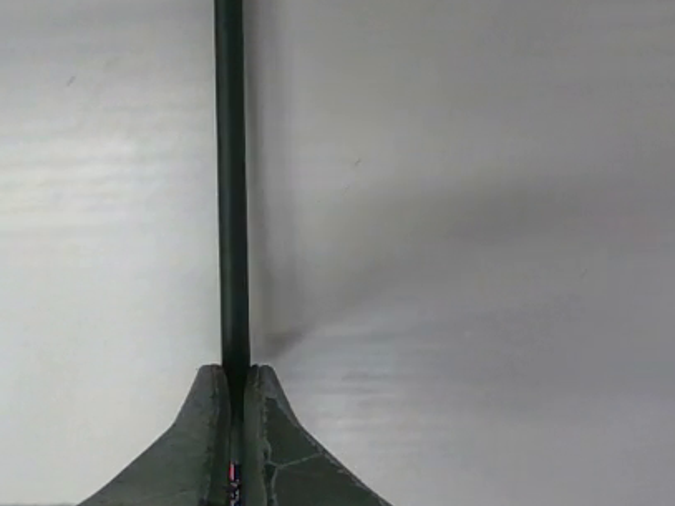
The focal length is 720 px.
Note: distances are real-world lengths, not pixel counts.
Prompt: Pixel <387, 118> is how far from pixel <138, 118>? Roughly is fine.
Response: 0.05m

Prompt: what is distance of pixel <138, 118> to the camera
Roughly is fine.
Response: 0.13m

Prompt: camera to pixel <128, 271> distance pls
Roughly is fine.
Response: 0.15m

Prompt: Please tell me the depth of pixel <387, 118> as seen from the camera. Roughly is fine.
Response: 0.13m

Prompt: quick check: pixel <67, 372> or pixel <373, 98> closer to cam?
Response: Pixel <373, 98>

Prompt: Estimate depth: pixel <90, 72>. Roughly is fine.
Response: 0.13m

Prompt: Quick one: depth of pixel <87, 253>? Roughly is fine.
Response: 0.15m

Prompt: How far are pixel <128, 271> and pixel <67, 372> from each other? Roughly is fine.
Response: 0.03m

